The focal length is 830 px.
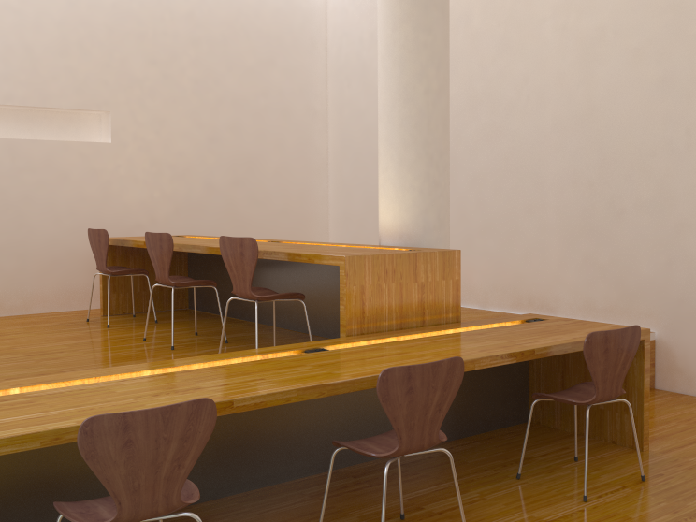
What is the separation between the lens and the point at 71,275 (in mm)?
6794

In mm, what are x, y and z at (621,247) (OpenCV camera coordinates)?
(1858, -93, 5618)

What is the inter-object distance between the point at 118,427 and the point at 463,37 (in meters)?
5.31

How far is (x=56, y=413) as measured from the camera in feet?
8.24

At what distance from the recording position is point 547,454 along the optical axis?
4060 millimetres

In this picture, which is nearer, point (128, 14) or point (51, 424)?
point (51, 424)

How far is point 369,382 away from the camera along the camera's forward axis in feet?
9.89

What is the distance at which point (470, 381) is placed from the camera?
14.3 feet

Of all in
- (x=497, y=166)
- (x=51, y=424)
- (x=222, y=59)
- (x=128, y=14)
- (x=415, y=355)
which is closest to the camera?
(x=51, y=424)

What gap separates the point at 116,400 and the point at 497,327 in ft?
6.89

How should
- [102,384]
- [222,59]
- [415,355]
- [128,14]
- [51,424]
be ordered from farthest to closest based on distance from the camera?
1. [222,59]
2. [128,14]
3. [415,355]
4. [102,384]
5. [51,424]

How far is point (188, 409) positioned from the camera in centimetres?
226

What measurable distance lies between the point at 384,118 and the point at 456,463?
2.03 metres

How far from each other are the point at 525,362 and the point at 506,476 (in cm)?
101

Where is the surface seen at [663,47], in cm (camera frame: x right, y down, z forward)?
(203, -137, 529)

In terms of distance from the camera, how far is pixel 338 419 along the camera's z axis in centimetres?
385

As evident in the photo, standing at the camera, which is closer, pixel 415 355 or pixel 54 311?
pixel 415 355

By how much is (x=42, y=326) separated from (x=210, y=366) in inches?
121

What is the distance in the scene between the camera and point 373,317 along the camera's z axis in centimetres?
402

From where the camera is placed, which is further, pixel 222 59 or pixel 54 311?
pixel 222 59

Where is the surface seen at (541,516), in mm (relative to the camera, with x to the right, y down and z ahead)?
(755, 1000, 3255)

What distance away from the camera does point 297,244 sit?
5.06 m

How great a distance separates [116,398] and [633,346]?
217 cm
